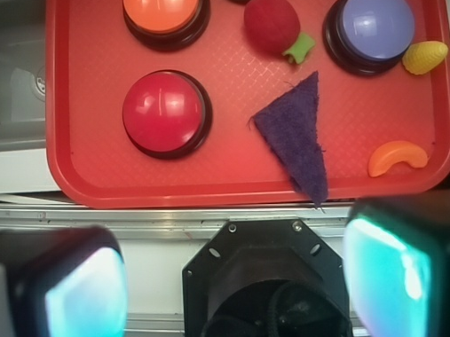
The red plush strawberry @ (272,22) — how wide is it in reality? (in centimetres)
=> about 4.5 cm
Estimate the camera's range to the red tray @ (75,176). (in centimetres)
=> about 28.6 cm
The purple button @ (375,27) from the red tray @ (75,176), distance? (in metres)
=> about 0.320 m
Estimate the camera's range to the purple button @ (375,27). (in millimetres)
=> about 262 mm
